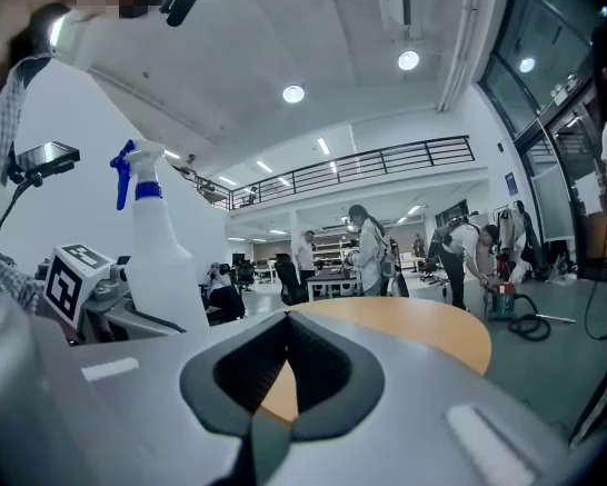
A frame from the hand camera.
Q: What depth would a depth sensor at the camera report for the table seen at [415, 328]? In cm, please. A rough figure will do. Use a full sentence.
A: Seen from the camera, the table seen at [415, 328] lies at a depth of 55 cm.
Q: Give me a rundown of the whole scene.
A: The gripper's dark jaws are in the foreground over a round wooden-coloured tabletop, with a white spray bottle with a blue trigger on the left. Behind that is a big open workspace with several people, desks and chairs, and a railed upper level. On the right someone is bending over a red and dark machine with a hose, near tall windows.
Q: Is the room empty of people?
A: No, several people are there.
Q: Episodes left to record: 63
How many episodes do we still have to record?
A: There are 63 episodes left to record.
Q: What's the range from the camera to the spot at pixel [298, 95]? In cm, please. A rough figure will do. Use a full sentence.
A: The range from the camera to the spot at pixel [298, 95] is 274 cm.
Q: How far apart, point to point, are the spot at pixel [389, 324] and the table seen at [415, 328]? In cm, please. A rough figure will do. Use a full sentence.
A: The straight-line distance between the spot at pixel [389, 324] and the table seen at [415, 328] is 11 cm.
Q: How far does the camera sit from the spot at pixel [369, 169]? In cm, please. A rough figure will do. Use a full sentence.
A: The spot at pixel [369, 169] appears at a camera distance of 371 cm.
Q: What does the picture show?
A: A wide-angle gripper view of a white spray bottle and a round tabletop in a large indoor workspace with people in the background.
